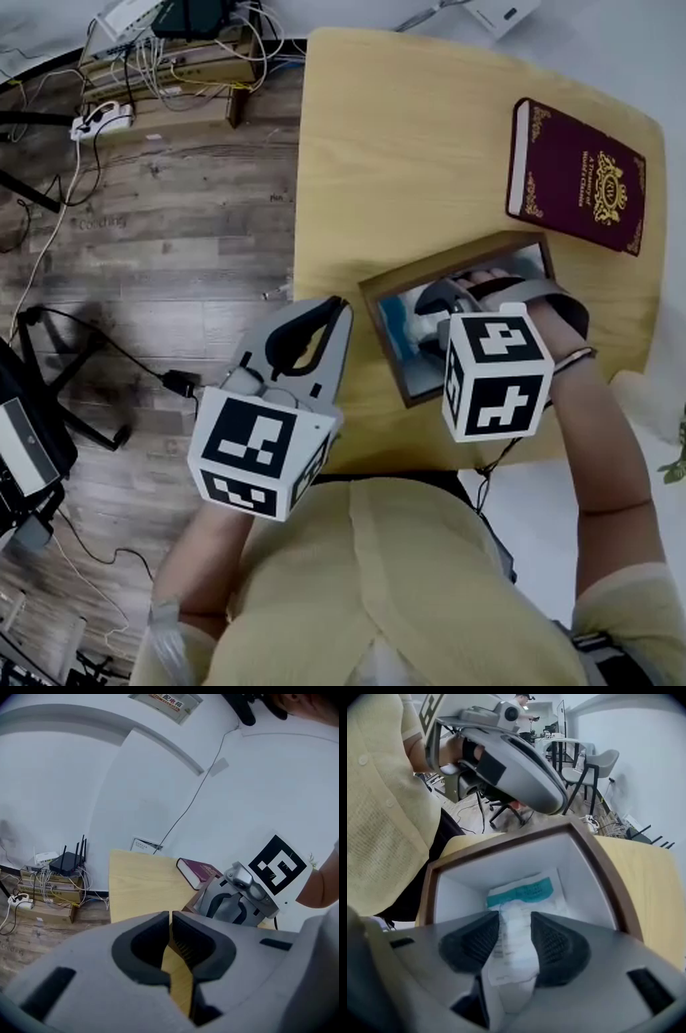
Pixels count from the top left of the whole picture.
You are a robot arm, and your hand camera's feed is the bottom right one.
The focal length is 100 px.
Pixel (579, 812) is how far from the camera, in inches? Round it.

Maybe 43in.

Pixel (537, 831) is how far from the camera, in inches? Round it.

Maybe 3in.

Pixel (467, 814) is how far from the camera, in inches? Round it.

Maybe 58in.

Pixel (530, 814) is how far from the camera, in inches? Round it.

Maybe 48in.

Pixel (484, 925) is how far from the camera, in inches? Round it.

Maybe 3in.

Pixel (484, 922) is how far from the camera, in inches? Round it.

Maybe 3in.

